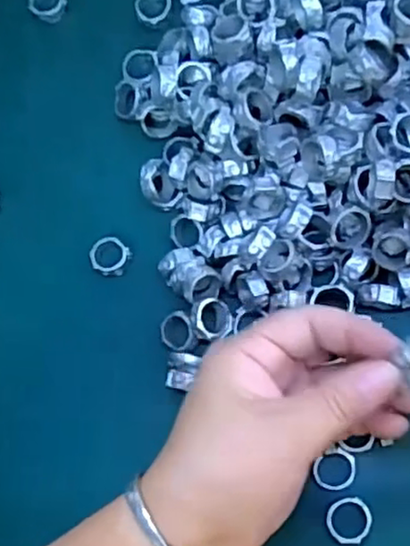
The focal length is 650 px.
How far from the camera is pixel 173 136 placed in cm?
38.9

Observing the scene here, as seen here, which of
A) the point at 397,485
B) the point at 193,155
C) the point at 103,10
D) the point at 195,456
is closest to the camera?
the point at 195,456

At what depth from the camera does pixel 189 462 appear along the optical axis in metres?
0.240

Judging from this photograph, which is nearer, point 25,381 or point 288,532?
point 288,532

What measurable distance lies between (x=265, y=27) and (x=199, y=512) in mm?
247

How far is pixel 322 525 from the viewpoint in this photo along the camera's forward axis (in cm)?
30.8

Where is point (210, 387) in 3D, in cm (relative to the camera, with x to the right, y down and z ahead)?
(0.2, 4.5, 25.1)

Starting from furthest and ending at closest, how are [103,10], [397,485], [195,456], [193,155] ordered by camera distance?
[103,10] > [193,155] > [397,485] > [195,456]

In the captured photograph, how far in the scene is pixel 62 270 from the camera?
0.380 m

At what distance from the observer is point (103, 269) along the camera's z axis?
372 mm

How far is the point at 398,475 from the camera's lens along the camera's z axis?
1.010 feet

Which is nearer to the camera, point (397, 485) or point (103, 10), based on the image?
point (397, 485)

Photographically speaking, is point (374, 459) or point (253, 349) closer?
point (253, 349)

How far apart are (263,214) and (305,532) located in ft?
0.544

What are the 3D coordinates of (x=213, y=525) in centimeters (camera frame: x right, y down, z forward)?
(0.3, 9.6, 23.6)

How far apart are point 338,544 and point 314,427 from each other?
0.348 ft

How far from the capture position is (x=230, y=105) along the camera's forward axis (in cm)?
34.2

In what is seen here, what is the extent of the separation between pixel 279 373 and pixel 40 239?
189 millimetres

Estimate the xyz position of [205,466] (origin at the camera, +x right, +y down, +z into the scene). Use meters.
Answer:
(0.000, 0.073, 0.238)

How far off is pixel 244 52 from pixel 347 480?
0.227m

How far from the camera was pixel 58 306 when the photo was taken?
375 millimetres

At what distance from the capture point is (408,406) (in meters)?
0.250
